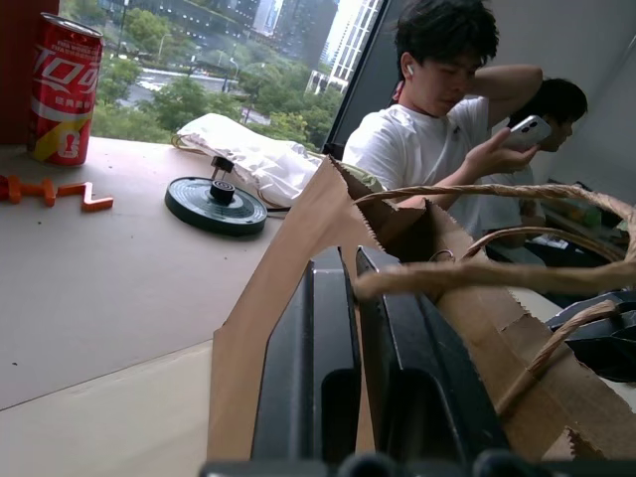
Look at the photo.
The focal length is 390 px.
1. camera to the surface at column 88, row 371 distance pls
Estimated at 0.23m.
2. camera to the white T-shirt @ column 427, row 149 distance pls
Estimated at 0.93m.
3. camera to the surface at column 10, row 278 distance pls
Estimated at 0.27m.
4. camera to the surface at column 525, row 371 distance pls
Estimated at 0.13m.
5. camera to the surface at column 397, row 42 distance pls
Estimated at 0.87m.
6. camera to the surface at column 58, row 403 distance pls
Estimated at 0.20m.
